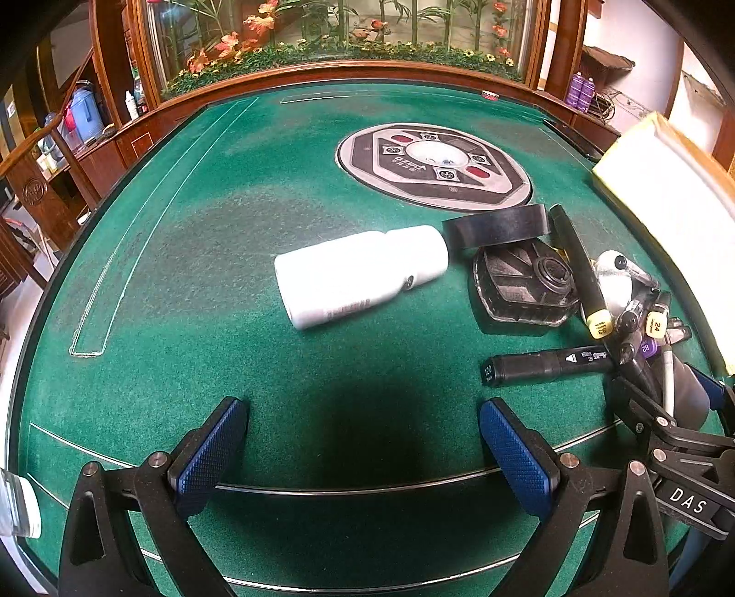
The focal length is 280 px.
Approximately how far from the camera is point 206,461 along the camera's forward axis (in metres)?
0.072

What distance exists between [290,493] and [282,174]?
0.227m

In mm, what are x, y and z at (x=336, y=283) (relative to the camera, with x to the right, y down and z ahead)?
(-11, -13, 112)

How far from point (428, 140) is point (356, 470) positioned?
0.300 m

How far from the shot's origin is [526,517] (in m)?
0.081

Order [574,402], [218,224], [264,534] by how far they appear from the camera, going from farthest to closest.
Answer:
[218,224] > [574,402] > [264,534]

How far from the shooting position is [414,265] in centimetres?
12.7

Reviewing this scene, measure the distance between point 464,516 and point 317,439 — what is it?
0.068 metres

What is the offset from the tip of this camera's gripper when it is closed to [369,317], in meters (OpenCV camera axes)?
(0.003, -0.034, 0.004)

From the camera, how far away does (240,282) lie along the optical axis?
0.481 ft

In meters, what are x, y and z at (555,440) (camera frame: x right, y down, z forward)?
(0.089, 0.057, 0.099)

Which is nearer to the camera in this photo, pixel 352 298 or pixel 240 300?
pixel 352 298

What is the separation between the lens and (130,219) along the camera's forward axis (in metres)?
0.194

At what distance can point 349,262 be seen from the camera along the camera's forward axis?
114 millimetres

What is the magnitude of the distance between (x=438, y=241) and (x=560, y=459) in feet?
0.355

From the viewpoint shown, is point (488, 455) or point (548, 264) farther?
point (548, 264)

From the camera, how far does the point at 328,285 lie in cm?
11.1

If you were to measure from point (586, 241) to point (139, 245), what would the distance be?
36.8 cm

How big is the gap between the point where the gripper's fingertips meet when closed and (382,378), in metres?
0.017

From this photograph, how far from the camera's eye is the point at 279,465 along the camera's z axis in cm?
9.8

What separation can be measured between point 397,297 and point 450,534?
4.43 inches

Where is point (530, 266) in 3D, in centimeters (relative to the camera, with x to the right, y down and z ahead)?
(8.4, -2.5, 12.3)

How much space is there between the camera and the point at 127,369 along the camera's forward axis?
0.379ft

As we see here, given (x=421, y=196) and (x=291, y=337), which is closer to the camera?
(x=291, y=337)

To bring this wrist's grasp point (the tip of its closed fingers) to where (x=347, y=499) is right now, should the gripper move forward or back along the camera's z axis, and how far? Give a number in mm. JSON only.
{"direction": "back", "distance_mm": 39}

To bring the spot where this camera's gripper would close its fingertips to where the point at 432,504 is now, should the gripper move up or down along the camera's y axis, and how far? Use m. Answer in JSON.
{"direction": "down", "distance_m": 0.038}

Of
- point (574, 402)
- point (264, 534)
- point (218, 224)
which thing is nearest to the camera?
point (264, 534)
